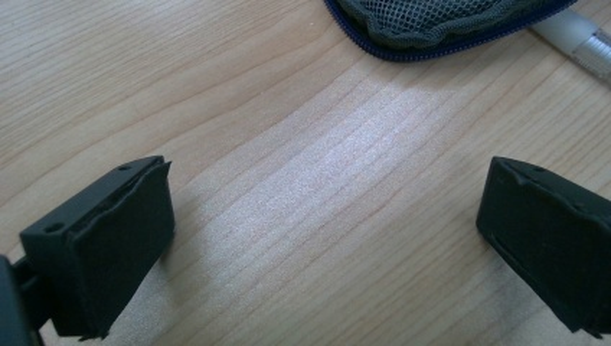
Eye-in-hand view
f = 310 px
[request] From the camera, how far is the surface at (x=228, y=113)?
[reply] It's about 4.5 inches away.
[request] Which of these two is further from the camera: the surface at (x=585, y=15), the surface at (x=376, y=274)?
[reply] The farther one is the surface at (x=585, y=15).
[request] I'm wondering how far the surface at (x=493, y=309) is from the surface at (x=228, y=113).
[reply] roughly 4.1 inches
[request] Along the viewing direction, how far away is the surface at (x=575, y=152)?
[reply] About 4.3 inches from the camera.
